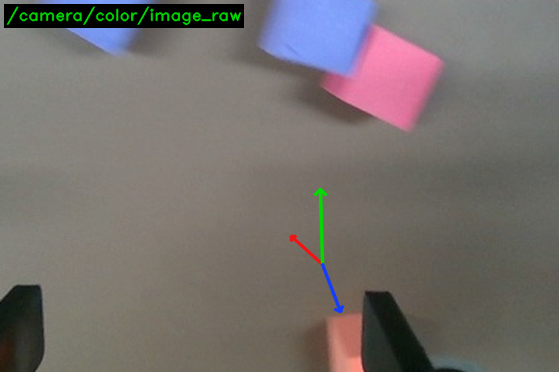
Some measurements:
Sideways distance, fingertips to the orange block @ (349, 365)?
Right by 4.1in.
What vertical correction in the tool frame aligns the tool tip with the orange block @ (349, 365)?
Down by 6.9in.
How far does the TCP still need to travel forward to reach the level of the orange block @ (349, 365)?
Approximately 10.8in.
